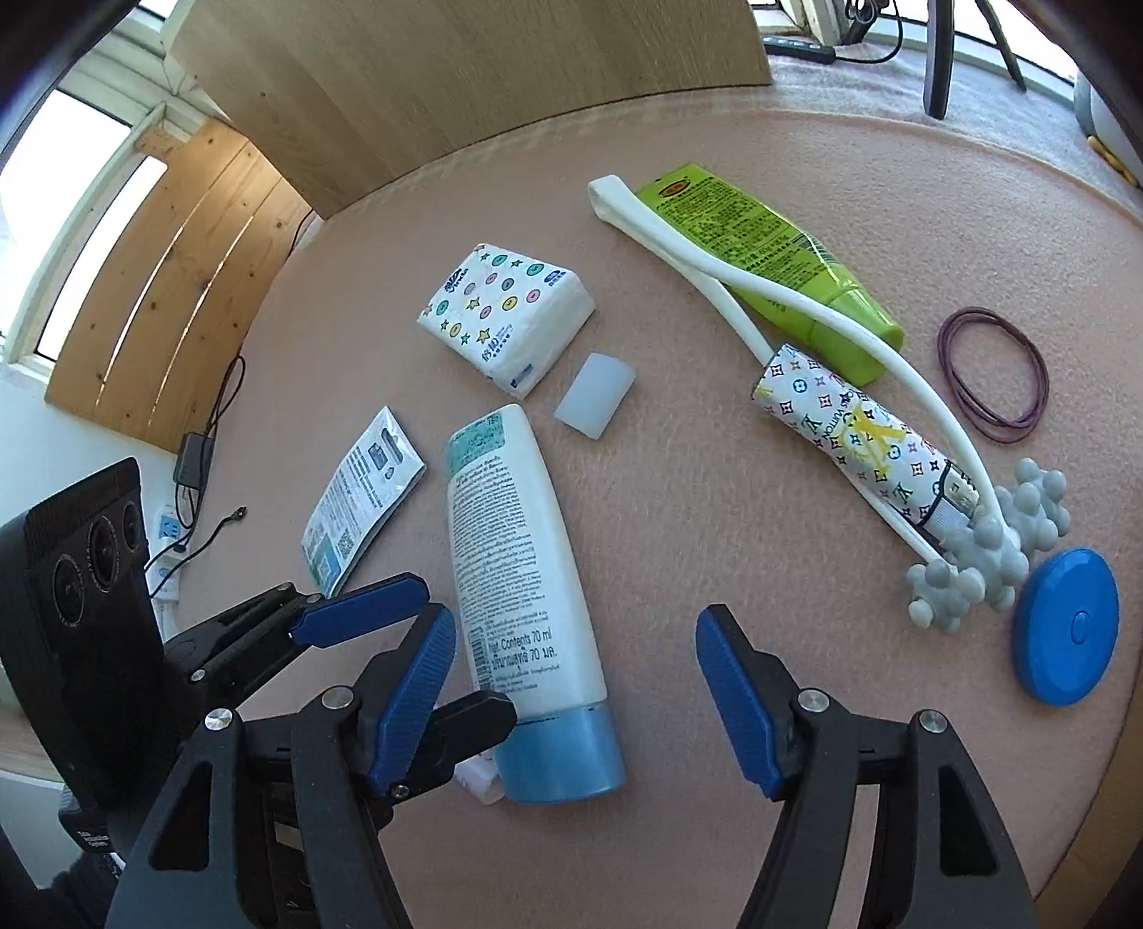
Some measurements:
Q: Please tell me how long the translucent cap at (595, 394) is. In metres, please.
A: About 0.030m.
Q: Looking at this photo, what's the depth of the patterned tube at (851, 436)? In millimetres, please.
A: About 109mm.
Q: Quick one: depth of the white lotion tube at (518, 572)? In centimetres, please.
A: About 13.6cm.
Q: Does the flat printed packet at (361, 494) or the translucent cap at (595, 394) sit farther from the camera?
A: The flat printed packet.
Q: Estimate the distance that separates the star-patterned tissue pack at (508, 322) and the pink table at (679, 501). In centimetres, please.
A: About 9.4cm.
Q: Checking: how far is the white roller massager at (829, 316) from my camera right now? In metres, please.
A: About 0.092m.
